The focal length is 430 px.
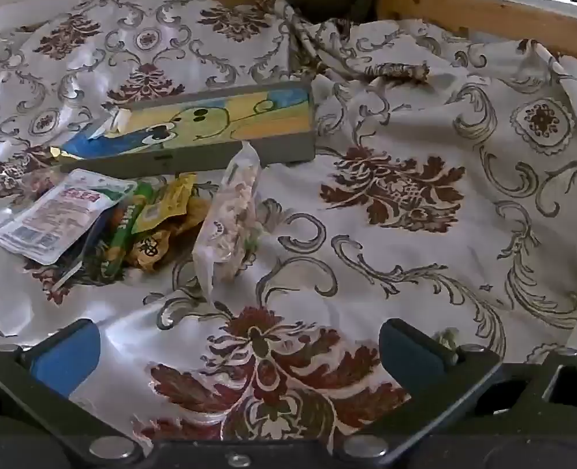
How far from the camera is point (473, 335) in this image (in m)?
0.272

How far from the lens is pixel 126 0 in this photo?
2.948 ft

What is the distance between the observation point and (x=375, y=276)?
34.1cm

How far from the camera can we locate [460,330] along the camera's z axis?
27.7 cm

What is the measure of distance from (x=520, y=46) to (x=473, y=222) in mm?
261

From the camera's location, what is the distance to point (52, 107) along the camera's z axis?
0.707 meters

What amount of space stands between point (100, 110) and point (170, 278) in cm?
51.3

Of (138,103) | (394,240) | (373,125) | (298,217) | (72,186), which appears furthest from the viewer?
(138,103)

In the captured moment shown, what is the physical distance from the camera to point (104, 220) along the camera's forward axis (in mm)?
404

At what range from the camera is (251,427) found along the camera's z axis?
22.9 centimetres

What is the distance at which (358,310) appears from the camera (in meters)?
0.317

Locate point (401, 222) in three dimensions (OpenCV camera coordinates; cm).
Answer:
(10.9, -1.1, 40.8)

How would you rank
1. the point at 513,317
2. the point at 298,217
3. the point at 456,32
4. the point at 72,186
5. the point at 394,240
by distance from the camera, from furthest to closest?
the point at 456,32, the point at 72,186, the point at 298,217, the point at 394,240, the point at 513,317

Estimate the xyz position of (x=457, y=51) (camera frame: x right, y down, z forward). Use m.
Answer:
(0.268, -0.277, 0.591)

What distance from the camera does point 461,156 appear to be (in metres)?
0.453

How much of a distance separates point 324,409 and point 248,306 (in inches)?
4.43

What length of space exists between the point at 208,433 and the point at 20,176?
486 millimetres

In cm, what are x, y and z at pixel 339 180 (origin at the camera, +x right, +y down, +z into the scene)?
(5.7, -5.9, 47.4)

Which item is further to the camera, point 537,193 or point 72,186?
point 72,186

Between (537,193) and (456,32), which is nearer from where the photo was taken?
(537,193)

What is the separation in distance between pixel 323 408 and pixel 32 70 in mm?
883

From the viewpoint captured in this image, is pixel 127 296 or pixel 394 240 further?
pixel 394 240

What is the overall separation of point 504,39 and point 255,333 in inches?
21.47
